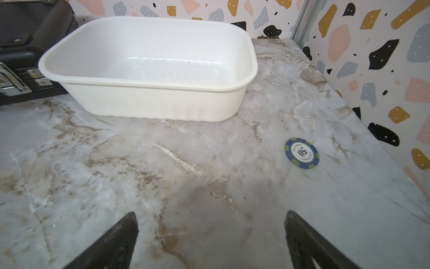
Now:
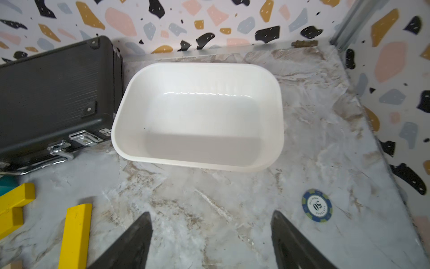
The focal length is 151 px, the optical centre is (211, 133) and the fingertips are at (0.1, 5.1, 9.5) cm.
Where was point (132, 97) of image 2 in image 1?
[82, 41]
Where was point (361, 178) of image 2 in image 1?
[340, 127]
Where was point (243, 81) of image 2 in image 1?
[214, 44]
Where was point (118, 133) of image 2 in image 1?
[51, 61]
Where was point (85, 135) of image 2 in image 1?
[2, 70]
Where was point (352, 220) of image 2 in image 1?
[342, 165]
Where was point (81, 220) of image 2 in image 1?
out of view
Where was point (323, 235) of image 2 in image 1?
[315, 183]
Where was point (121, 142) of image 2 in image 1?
[53, 68]
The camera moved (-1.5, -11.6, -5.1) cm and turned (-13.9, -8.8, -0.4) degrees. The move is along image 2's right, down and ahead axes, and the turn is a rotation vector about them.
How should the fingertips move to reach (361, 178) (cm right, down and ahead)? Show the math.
In image 1: (340, 127)
Lens distortion: small
Without the rotation = (340, 127) rotated by (13.9, 8.8, 0.4) degrees = (394, 86)
Shift in y = 86 − 178 = -92 px
Pixels from centre = 86 − 133 = -47 px
Depth = (focal length × move down − pixels from centre × move ahead) / shift = (151 × (-11.6) − (-47) × (-5.1)) / (-92) = (-1751.6 − 239.7) / (-92) = -1991.3 / (-92) = 21.6 cm
Right of the camera ≈ 21.6 cm
Down from the camera ≈ 5.9 cm
Offset = (right, down, depth) − fingertips = (21.6, 5.9, 21.6) − (0.1, 5.1, 9.5) = (21.5, 0.8, 12.1) cm
If I closed now, would that point be between the fingertips? no
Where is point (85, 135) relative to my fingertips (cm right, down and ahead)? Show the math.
In image 1: (2, 70)
Lens distortion: small
Without the rotation = (2, 70) rotated by (13.9, 8.8, 0.4) degrees = (38, 37)
Shift in y = 37 − 135 = -98 px
Pixels from centre = 37 − 133 = -96 px
Depth = (focal length × move down − pixels from centre × move ahead) / shift = (151 × (-11.6) − (-96) × (-5.1)) / (-98) = (-1751.6 − 489.6) / (-98) = -2241.2 / (-98) = 22.9 cm
Right of the camera = (x − centre x) × depth / focal length = (85 − 211) × 22.9 / 151 = -19.1 cm
Down from the camera = (y − centre y) × depth / focal length = (135 − 133) × 22.9 / 151 = 0.3 cm
Offset = (right, down, depth) − fingertips = (-19.1, 0.3, 22.9) − (0.1, 5.1, 9.5) = (-19.2, -4.8, 13.4) cm
If I closed now, would that point be between the fingertips? no
